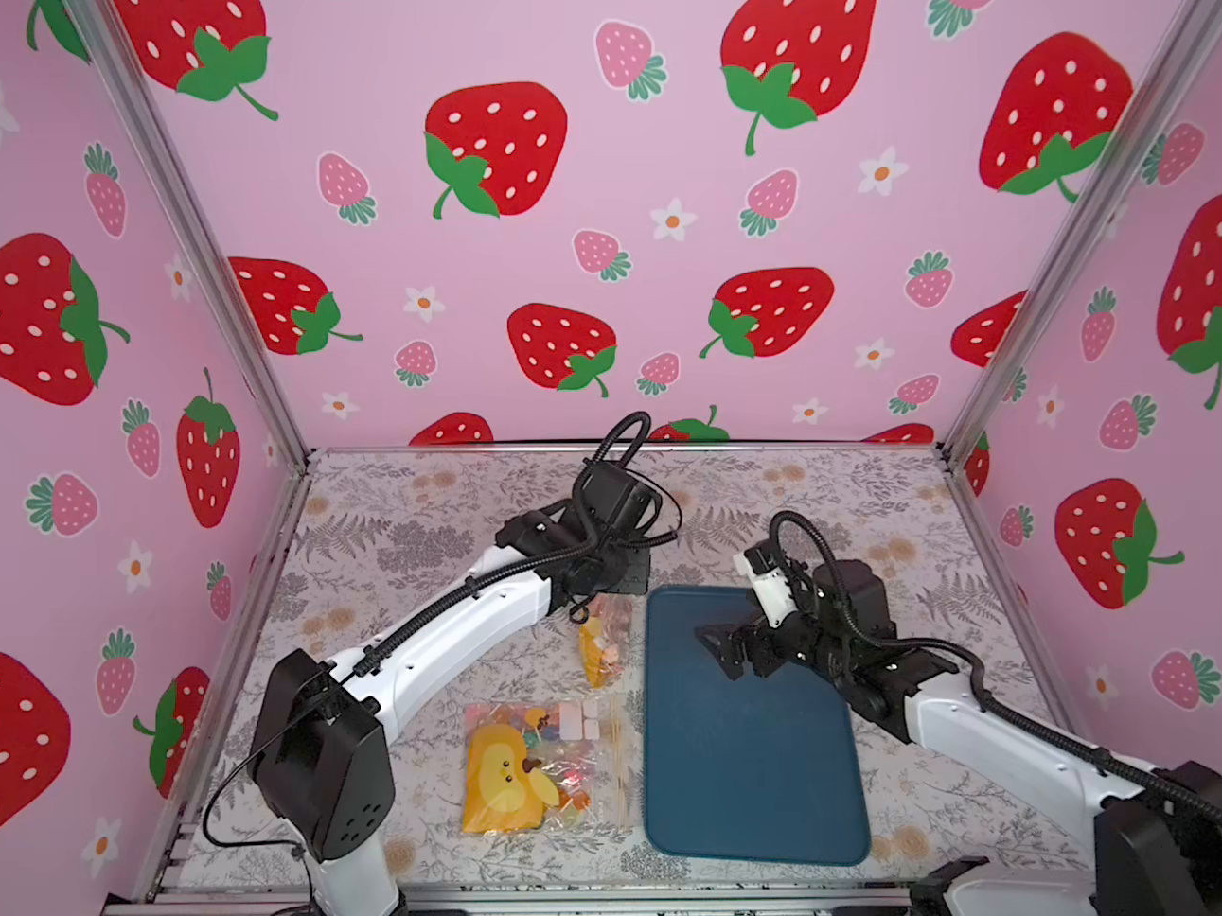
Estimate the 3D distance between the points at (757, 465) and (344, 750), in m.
0.946
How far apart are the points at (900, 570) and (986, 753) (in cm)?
57.9
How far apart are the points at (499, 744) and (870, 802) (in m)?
0.467
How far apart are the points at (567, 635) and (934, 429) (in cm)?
78.3
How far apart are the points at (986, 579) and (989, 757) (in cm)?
62.4
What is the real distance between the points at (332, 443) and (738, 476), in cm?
73.3
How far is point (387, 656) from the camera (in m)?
0.488
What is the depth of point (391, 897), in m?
0.644
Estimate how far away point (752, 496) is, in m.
1.186
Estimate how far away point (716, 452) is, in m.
1.255
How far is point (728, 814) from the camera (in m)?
0.843
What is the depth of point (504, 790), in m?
0.843
